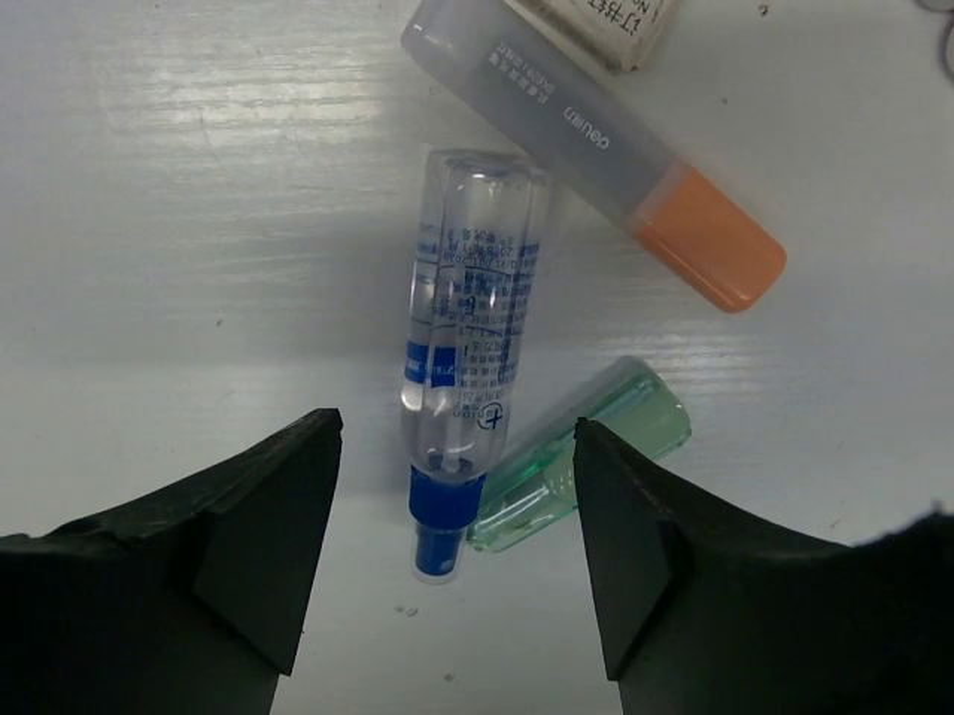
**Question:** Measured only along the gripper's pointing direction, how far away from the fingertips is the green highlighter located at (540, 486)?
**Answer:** 0.9 centimeters

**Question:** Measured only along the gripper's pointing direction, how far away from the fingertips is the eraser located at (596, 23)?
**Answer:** 6.6 centimeters

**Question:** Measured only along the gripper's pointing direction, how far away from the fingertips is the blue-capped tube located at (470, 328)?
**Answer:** 2.0 centimeters

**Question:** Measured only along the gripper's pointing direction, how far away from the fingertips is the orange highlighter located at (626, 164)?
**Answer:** 5.2 centimeters

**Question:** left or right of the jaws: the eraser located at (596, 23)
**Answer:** Right

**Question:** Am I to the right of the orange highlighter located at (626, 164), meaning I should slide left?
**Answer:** No

